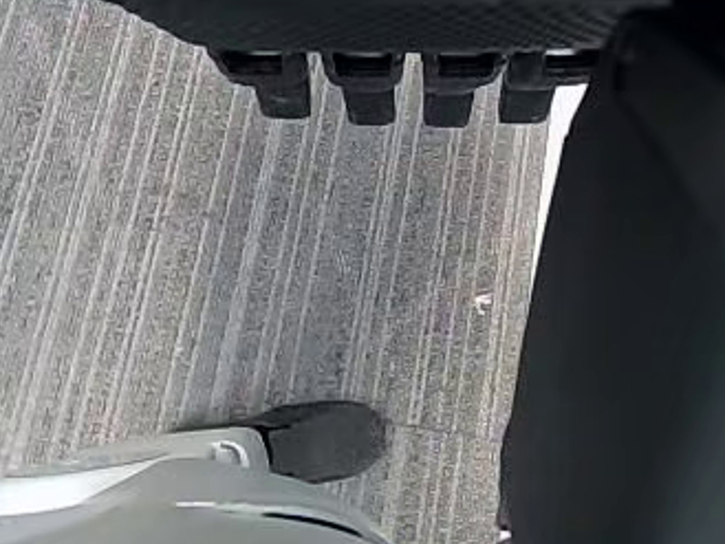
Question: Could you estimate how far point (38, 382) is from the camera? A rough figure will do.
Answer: Close to 580 mm.

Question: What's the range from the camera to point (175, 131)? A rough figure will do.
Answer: Looks like 619 mm.

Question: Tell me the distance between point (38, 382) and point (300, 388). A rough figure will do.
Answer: 219 mm or so.

